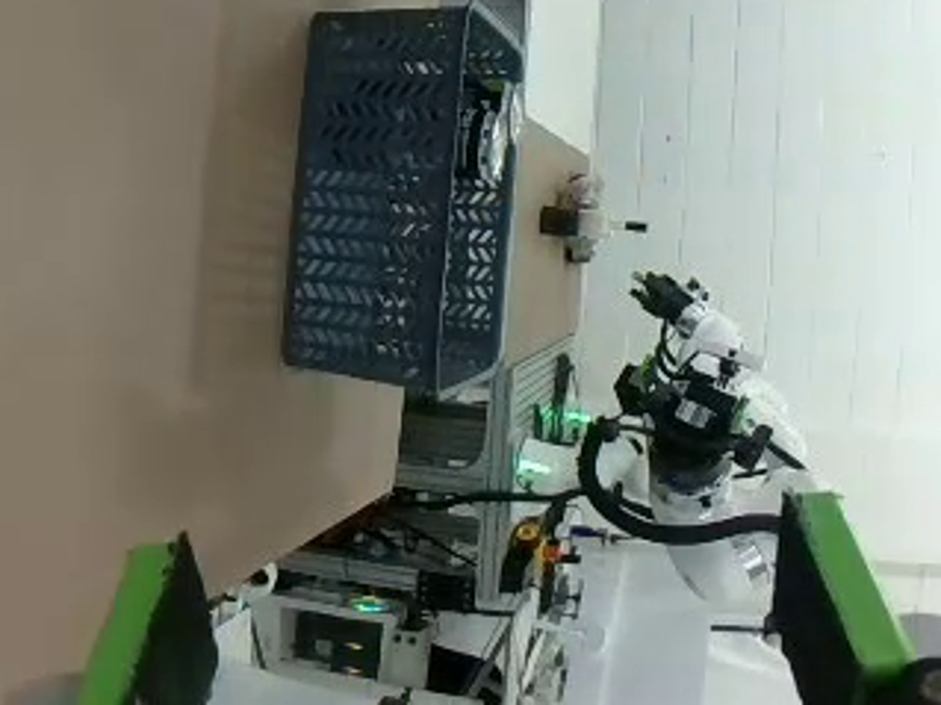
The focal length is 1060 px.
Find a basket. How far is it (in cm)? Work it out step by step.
Pixel: (402, 234)
Edges: (389, 381), (418, 14)
Span in pixels = √((418 − 389)² + (381 − 14)²) = 368 px
True span ≈ 27.4 cm
Distance = focal length × true span ÷ span in pixels = 1060 × 27.4 ÷ 368 = 78.9 cm
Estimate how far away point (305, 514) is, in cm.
88.5
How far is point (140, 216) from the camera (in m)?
0.595
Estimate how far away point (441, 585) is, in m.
2.774
